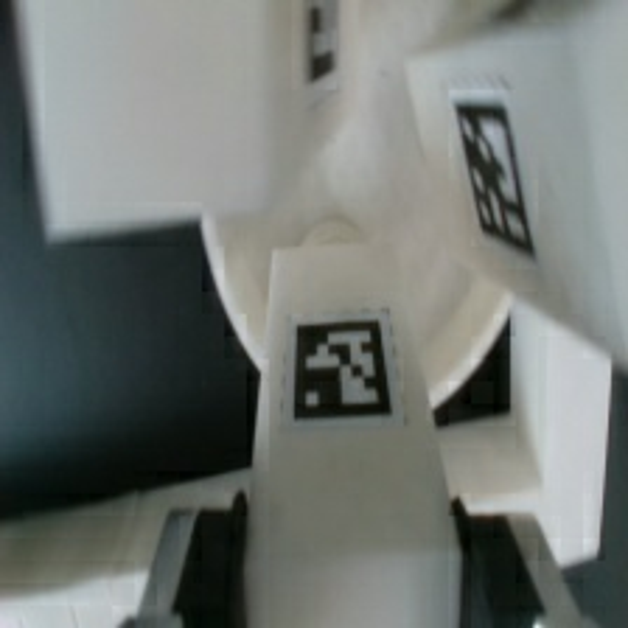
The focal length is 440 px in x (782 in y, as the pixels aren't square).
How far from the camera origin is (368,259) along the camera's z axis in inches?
4.27

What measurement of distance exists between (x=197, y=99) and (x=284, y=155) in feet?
0.070

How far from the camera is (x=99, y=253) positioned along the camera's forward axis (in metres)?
0.165

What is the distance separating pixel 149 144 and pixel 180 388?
0.383ft

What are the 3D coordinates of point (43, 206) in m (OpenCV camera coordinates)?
(-0.100, -0.021, 0.162)

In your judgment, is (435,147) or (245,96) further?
(435,147)

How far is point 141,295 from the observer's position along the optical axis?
0.168 metres

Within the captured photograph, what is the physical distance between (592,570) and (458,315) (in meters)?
0.096

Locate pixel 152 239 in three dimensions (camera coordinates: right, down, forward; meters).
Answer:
(-0.061, -0.014, 0.163)

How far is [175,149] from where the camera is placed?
0.066 meters

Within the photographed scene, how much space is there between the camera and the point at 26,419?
179 mm

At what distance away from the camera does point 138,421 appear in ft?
0.585

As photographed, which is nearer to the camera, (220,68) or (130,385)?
(220,68)

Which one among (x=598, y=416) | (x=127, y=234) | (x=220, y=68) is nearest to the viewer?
(x=220, y=68)

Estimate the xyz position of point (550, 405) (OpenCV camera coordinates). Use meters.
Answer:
(0.073, 0.017, 0.140)

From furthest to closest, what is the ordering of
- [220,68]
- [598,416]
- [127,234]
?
[127,234] → [598,416] → [220,68]

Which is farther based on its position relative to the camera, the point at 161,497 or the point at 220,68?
the point at 161,497

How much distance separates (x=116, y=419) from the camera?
0.584ft

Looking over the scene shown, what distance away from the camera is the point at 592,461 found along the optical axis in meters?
0.144

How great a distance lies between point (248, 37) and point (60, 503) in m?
0.169

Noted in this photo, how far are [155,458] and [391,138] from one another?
11.7 centimetres

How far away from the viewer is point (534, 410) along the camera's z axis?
0.500 ft
